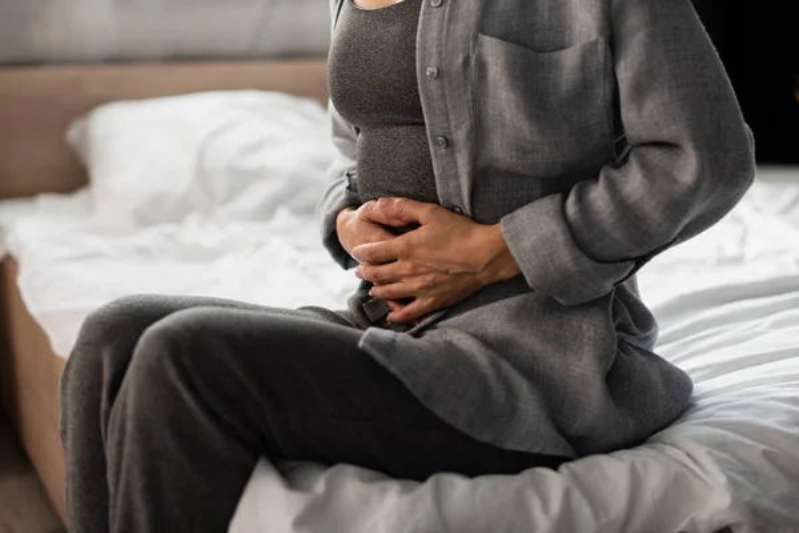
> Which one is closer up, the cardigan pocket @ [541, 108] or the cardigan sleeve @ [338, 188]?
the cardigan pocket
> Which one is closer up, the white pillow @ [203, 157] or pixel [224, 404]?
pixel [224, 404]
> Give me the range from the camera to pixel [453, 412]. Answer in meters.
1.495 meters
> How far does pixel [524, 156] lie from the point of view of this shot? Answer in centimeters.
158.2 centimeters
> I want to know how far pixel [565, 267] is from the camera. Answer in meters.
1.541 meters
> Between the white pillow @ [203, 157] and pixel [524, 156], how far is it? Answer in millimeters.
1225 millimeters
